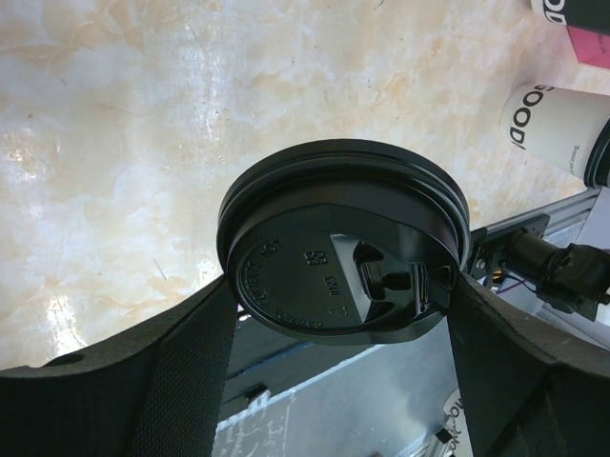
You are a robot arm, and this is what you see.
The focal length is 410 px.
the black lid located at (342,228) depth from viewpoint ... 118 mm
the spot at pixel (327,73) depth estimate ... 274 mm
camera-to-spot at pixel (541,107) distance ... 382 mm
the spot at pixel (602,102) z-depth ... 342 mm
the black lid located at (342,228) / the spot at pixel (283,312) distance ... 46 mm
the spot at pixel (283,312) depth estimate ... 149 mm
straight-line distance the spot at pixel (549,351) to the spot at pixel (541,107) ... 387 mm
